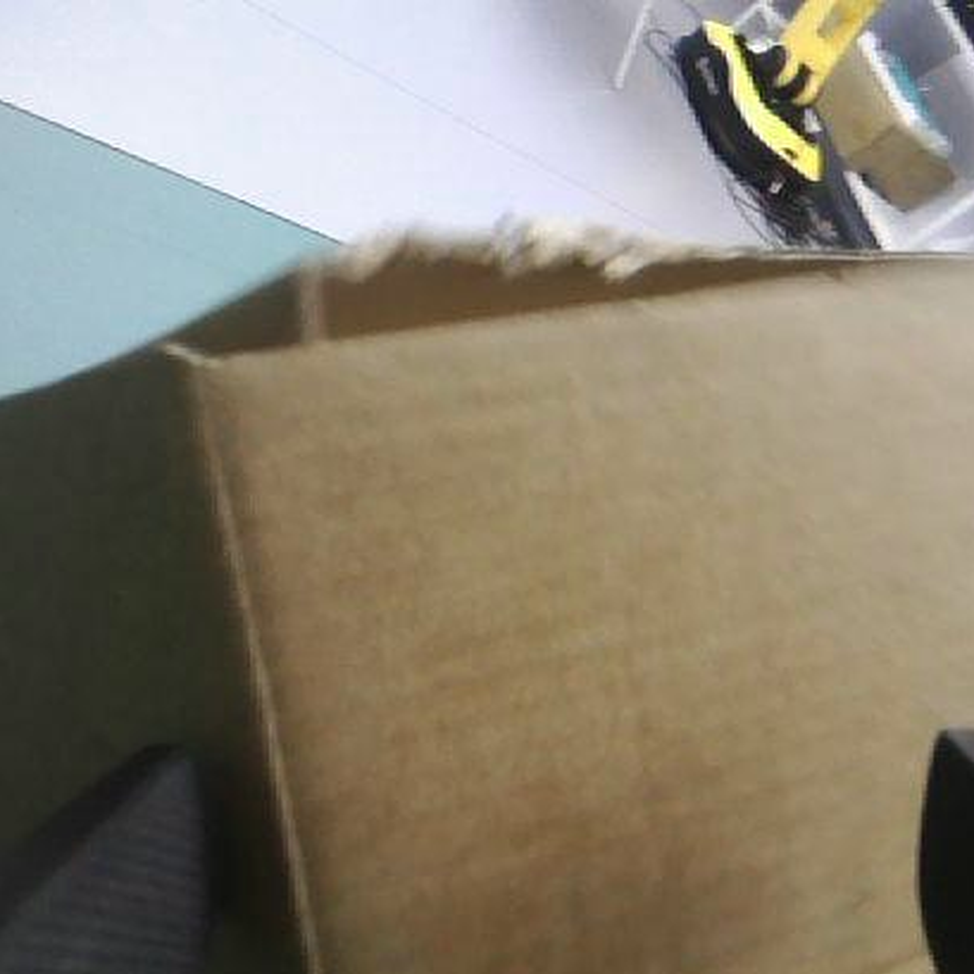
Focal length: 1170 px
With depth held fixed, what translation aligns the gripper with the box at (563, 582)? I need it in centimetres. Left 0.1 cm and up 1.9 cm.
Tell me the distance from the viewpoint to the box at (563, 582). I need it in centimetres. 12.9 cm.
